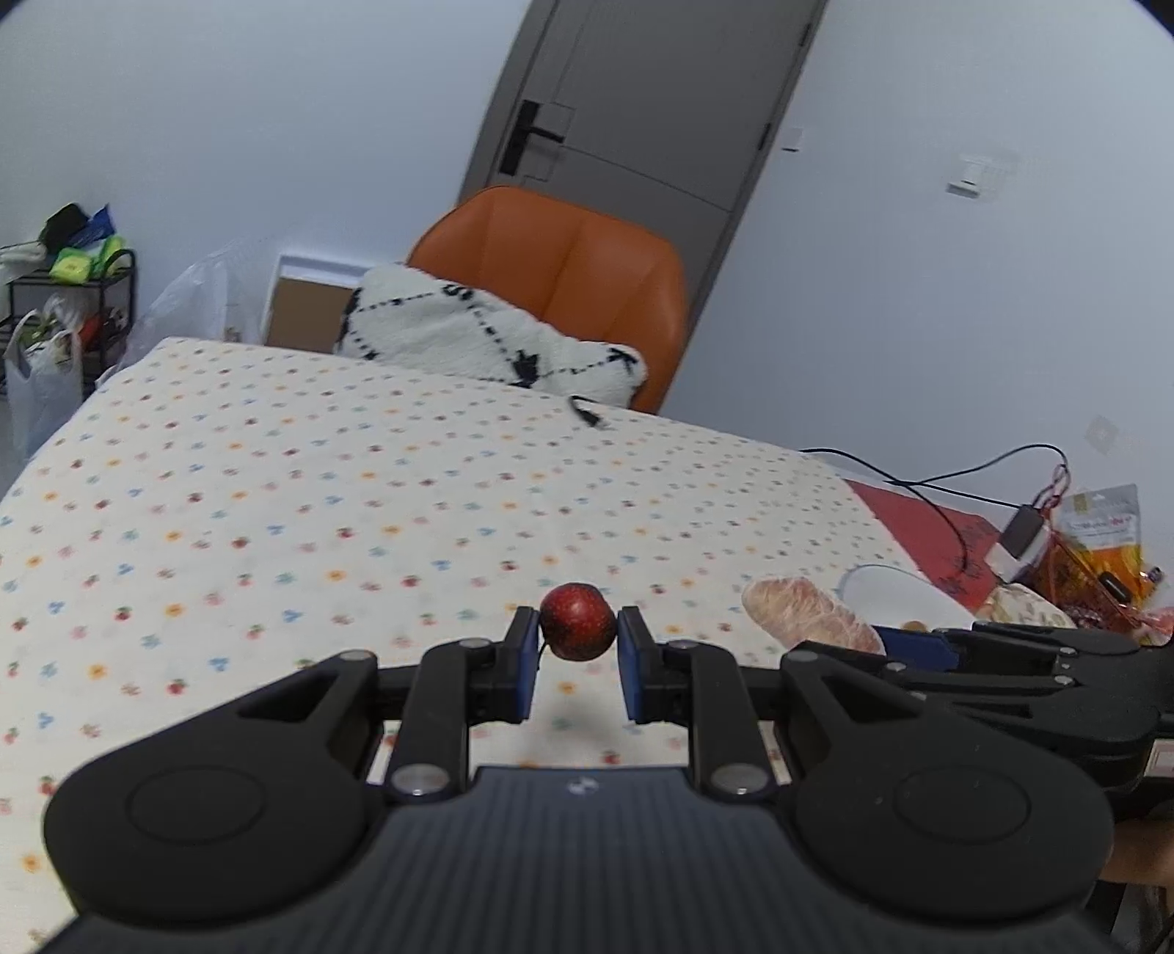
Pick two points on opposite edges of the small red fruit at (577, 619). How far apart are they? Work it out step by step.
Real size ≈ 2.3 cm
Edge pixels: (566, 583), (590, 660)
Apparent size = √((590 − 566)² + (660 − 583)²) = 81 px
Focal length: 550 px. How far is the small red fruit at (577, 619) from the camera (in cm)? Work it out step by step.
Depth = focal length × real size ÷ apparent size = 550 × 2.3 ÷ 81 = 15.6 cm
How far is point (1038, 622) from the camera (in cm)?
35.2
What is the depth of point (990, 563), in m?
0.588
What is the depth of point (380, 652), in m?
0.216
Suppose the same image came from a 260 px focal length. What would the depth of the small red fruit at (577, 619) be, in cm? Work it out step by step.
Depth = focal length × real size ÷ apparent size = 260 × 2.3 ÷ 81 = 7.4 cm
